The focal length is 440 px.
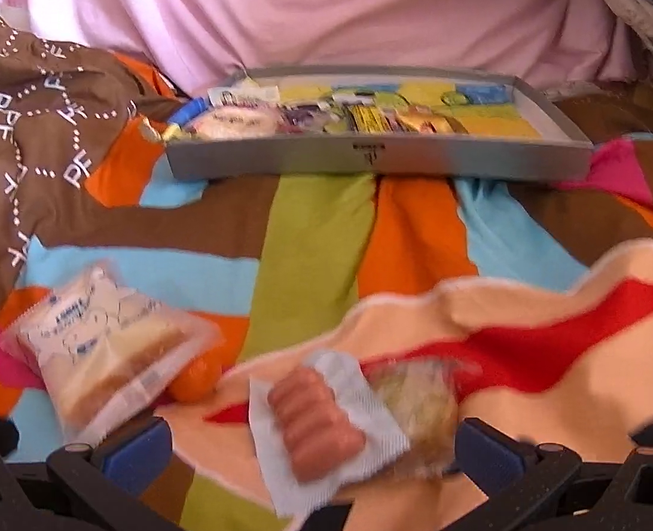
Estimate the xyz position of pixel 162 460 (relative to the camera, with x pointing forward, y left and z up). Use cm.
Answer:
(11.0, 4.6, -5.4)

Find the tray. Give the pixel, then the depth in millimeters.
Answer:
(381, 158), 327 millimeters

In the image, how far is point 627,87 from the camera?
459 millimetres

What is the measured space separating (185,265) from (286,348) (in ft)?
0.30

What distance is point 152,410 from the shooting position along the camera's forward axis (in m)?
0.21

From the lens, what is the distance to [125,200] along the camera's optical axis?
366mm

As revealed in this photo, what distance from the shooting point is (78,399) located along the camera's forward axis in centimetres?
17.7

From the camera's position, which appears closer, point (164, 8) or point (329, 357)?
point (329, 357)

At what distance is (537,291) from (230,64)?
0.46 m

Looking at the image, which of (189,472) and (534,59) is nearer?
(189,472)

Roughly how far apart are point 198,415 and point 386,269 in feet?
0.48

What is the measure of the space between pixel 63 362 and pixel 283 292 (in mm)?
144

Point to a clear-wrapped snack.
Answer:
(420,401)

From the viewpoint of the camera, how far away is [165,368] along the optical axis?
0.21 meters

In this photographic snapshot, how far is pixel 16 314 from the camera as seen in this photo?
0.26 metres

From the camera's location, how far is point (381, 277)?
28.1cm

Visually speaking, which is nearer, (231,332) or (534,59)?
(231,332)

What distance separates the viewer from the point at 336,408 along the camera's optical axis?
0.642 ft

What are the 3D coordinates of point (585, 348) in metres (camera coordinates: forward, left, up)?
(0.185, -0.125, -0.037)
